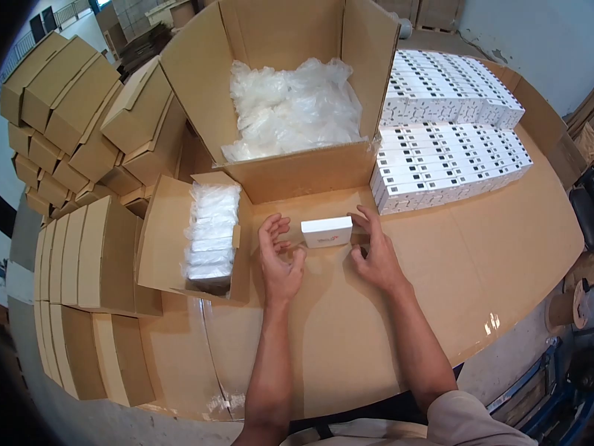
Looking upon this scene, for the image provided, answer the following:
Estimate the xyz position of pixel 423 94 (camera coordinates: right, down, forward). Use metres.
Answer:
(0.270, -0.279, 0.383)

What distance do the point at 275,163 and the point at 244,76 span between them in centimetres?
24.8

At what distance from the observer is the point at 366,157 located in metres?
0.40

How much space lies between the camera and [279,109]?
0.48 metres

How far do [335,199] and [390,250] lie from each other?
0.17m

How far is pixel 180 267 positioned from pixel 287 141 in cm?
30.6

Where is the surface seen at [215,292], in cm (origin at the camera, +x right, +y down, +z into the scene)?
(-16.7, 14.1, 42.9)

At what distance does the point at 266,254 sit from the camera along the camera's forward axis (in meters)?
0.36

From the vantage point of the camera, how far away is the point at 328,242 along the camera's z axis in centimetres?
42.4

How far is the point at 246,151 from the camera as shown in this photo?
1.540 ft

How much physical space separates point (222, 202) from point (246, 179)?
63mm

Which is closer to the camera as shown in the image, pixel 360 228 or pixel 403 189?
pixel 403 189

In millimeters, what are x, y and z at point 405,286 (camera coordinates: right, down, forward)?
(183, 113, 351)

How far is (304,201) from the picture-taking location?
1.637 ft

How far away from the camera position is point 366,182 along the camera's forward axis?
1.606ft

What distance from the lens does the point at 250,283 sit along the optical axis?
1.453 ft

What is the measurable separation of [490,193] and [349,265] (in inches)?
17.80

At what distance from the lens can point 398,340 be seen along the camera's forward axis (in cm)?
34.0

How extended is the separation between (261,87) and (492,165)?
0.58 m
